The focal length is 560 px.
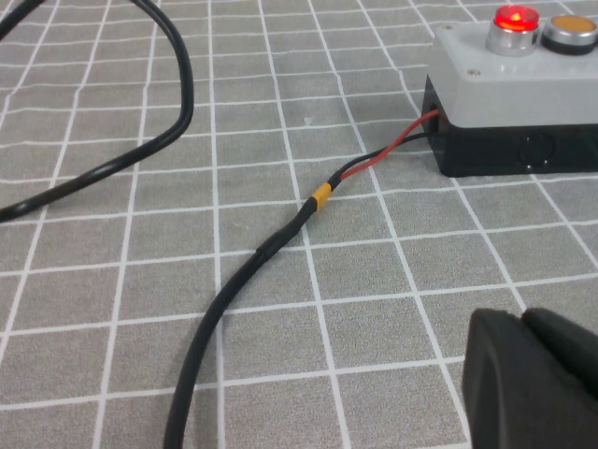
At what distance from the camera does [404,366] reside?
25.2cm

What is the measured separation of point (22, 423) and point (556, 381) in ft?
0.725

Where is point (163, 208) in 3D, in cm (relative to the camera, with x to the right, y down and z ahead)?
(-7.8, -1.4, 33.9)

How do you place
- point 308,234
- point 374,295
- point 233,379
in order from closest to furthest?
1. point 233,379
2. point 374,295
3. point 308,234

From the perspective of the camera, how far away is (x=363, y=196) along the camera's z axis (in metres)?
0.341

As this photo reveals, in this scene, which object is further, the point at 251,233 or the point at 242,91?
the point at 242,91

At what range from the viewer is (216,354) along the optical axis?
0.851ft

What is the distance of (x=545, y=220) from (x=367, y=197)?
10.0cm

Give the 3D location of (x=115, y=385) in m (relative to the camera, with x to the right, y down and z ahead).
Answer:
(-0.078, 0.067, 0.249)

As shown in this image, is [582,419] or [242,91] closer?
[582,419]

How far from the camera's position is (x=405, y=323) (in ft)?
0.887

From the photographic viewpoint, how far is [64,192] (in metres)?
0.330

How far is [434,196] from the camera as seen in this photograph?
0.340 metres

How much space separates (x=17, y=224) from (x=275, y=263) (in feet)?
0.506

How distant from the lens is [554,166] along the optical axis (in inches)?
13.74

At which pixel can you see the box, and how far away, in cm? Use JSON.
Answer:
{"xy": [505, 80], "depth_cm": 31.1}

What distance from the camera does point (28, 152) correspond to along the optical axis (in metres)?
0.384

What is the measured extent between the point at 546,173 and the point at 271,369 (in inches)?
8.55
